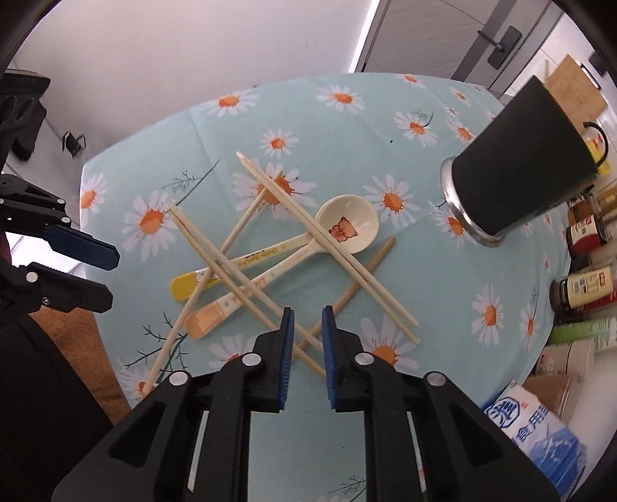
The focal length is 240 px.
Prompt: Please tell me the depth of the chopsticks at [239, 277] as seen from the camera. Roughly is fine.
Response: Around 6 inches

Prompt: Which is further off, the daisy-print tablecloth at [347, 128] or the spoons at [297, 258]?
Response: The daisy-print tablecloth

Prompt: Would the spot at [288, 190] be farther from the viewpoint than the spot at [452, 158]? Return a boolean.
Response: False

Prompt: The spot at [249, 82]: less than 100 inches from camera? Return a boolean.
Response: True

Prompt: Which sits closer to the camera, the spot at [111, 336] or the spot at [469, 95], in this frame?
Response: The spot at [111, 336]

